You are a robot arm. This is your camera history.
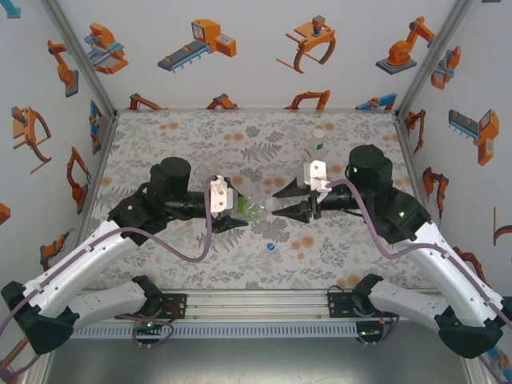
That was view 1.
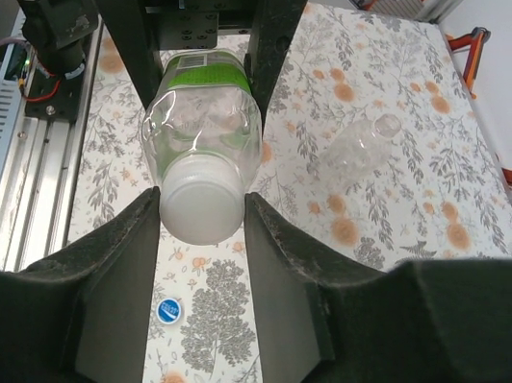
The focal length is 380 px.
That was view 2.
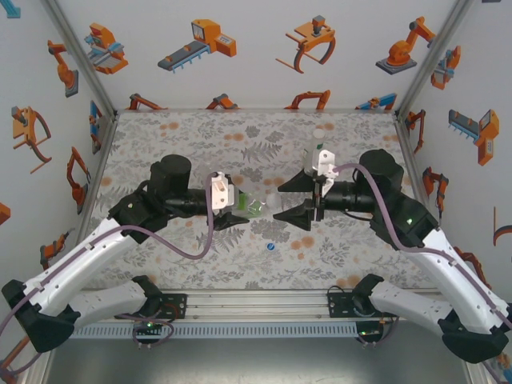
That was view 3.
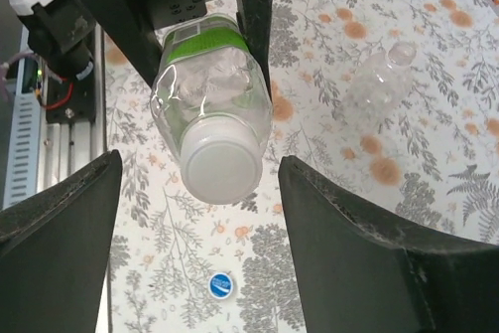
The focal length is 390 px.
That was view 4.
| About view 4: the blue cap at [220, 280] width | 0.029 m |
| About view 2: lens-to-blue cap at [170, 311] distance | 0.436 m |
